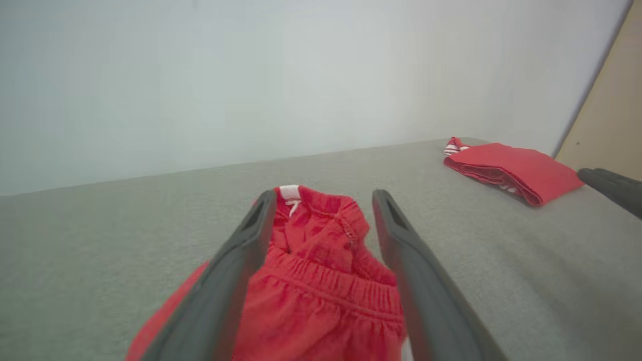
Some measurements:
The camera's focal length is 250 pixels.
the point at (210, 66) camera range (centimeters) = 46.7
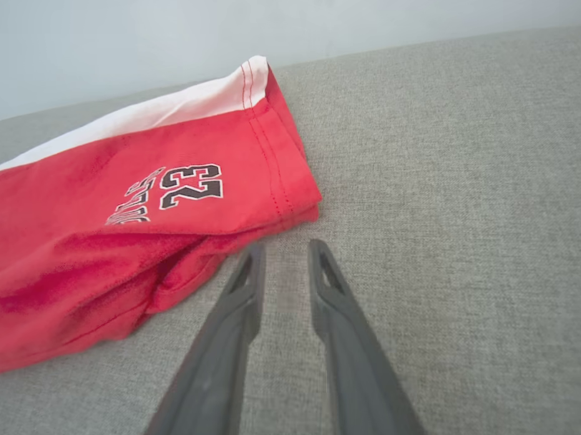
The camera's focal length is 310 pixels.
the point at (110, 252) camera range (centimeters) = 13.0
